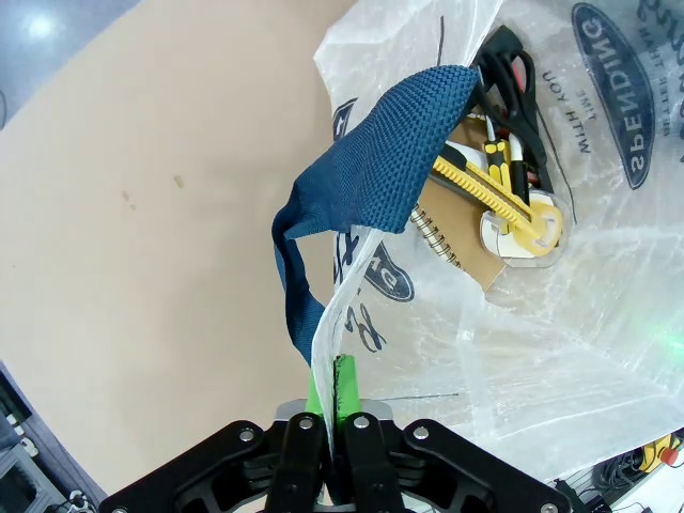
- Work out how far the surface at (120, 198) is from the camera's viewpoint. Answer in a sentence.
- Looking through the camera, the surface at (120, 198) is about 335 millimeters away.
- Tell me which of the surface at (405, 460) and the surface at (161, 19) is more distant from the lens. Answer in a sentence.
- Of the surface at (405, 460) and the surface at (161, 19), the more remote from the camera is the surface at (161, 19).
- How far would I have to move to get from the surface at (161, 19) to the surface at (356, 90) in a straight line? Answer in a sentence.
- The distance of the surface at (161, 19) from the surface at (356, 90) is about 211 millimeters.
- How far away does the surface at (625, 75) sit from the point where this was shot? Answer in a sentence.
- The camera sees the surface at (625, 75) at a depth of 200 millimeters.
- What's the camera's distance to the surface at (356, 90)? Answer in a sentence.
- From the lens, the surface at (356, 90) is about 300 millimeters away.
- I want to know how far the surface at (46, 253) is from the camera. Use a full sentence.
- The distance from the camera to the surface at (46, 253) comes out to 344 millimeters.
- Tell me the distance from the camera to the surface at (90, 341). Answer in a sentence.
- In camera coordinates, the surface at (90, 341) has a depth of 366 millimeters.
